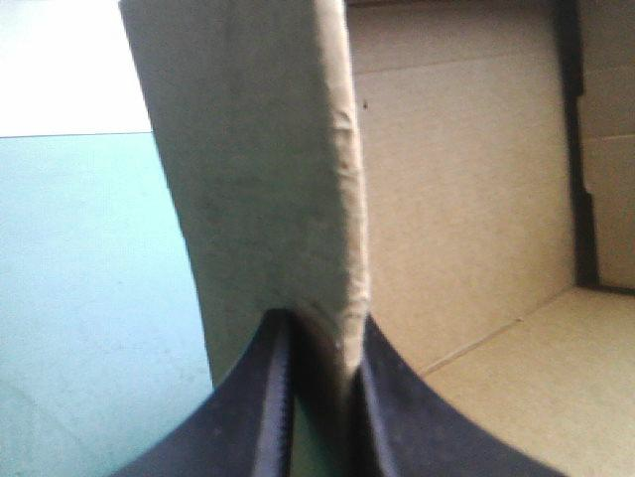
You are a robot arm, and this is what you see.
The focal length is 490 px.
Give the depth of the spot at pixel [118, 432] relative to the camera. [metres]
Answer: Approx. 0.348 m.
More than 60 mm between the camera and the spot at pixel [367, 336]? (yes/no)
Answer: Yes.
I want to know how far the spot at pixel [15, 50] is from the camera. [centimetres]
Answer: Approx. 54.0 cm.
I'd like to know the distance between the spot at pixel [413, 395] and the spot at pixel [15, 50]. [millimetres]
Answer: Approx. 610 mm.
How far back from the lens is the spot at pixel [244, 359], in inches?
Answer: Approx. 3.6 in.
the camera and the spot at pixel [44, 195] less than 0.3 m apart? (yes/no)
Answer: No.
